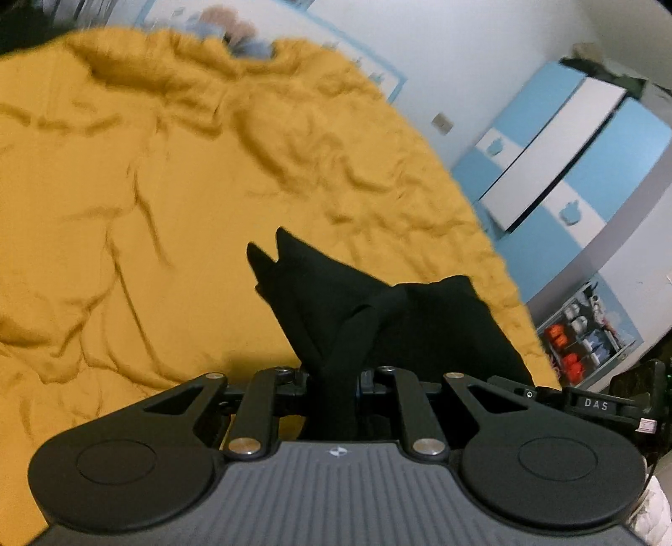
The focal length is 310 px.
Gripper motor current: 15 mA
(1) how far apart the yellow duvet at (147, 189) and the surface at (85, 398)
Solution: 24.7 centimeters
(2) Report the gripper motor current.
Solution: The gripper motor current is 15 mA.
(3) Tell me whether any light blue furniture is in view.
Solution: Yes, there is light blue and white furniture on the right.
(4) Tell me the distance from the viewpoint to the surface at (85, 398).
Solution: 13.9 centimeters
(5) If I'm looking through this camera, how far away is the yellow duvet at (147, 189)?
Solution: 30.0 centimeters
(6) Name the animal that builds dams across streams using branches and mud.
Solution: The beaver builds dams out of branches and mud.
(7) Which one is deeper in the image, the surface at (448, 151) or the surface at (549, 352)?
Solution: The surface at (448, 151)
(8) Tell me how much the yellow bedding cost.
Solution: I can't tell what the yellow bedding cost from a photo.
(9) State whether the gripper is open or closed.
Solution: The gripper looks closed on a piece of black fabric.
